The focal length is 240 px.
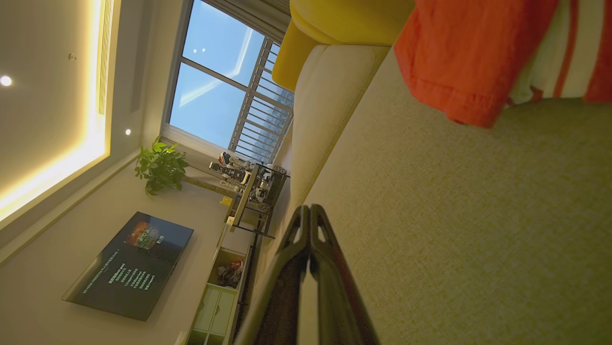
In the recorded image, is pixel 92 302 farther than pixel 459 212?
Yes

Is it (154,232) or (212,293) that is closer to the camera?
(212,293)

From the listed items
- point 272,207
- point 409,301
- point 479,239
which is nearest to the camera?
point 479,239

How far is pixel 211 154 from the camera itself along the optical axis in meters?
4.173

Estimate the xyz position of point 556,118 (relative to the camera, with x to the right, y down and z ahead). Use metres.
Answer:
(0.134, -0.039, 0.121)

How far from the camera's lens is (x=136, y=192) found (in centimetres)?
320.5

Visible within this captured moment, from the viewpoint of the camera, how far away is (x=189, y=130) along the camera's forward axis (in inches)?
162.47

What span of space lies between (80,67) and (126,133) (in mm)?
1167

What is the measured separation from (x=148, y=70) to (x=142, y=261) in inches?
106.07

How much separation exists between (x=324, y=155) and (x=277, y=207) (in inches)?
89.03

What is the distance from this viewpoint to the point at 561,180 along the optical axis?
11.0 cm

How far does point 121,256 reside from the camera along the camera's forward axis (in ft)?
8.207

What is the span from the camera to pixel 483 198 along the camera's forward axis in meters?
0.142

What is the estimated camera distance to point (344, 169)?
1.124 feet

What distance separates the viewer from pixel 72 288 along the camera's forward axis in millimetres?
2091

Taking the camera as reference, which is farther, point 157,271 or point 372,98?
point 157,271

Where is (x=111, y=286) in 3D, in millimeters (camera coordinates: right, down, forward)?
(-1913, 926, 2260)

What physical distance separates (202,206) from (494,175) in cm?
374.1

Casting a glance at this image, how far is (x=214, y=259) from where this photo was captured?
8.750 feet

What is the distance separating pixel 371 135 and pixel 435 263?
7.41 inches

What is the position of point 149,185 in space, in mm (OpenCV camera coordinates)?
(-2200, -93, 3281)

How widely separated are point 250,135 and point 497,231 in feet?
14.149

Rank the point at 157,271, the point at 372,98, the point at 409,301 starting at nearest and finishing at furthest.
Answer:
the point at 409,301
the point at 372,98
the point at 157,271
